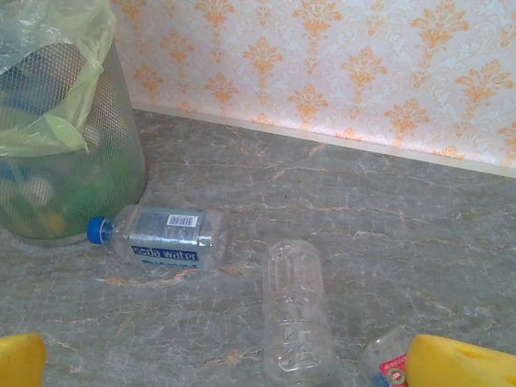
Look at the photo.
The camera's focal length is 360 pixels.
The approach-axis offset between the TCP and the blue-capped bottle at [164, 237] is 26.5 centimeters.
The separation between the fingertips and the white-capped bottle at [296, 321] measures 23.2 centimeters.
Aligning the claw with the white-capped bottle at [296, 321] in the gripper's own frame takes 6.0 centimeters right and 14.5 centimeters down.
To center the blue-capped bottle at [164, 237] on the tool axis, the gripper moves 6.6 centimeters left and 11.3 centimeters down.
